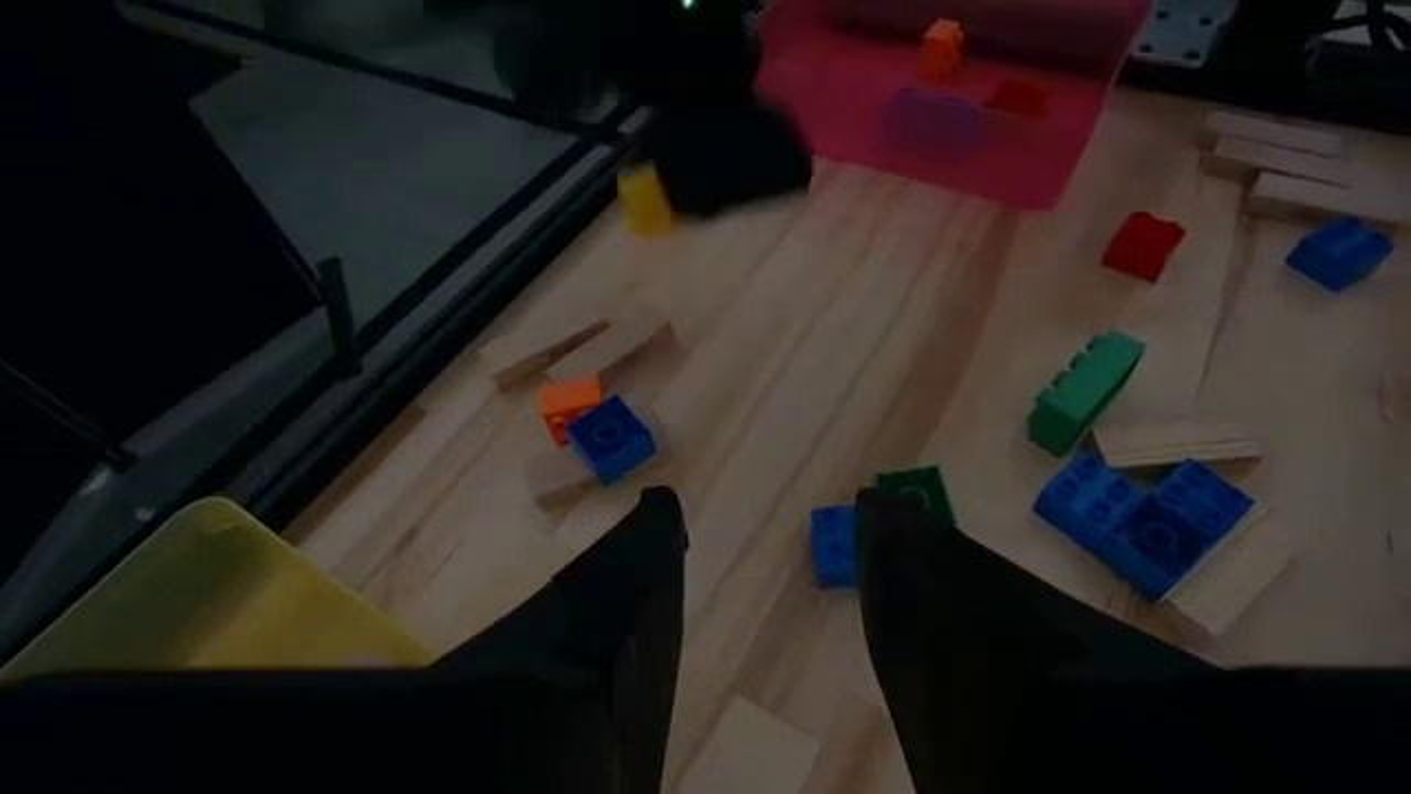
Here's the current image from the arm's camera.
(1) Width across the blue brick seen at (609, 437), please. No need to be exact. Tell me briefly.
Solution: It measures about 3 centimetres.
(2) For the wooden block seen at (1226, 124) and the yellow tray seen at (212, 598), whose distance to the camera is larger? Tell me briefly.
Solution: The wooden block.
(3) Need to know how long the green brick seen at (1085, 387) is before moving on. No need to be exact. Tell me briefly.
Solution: It's about 7 centimetres long.
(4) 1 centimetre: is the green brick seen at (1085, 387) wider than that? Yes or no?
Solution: Yes.
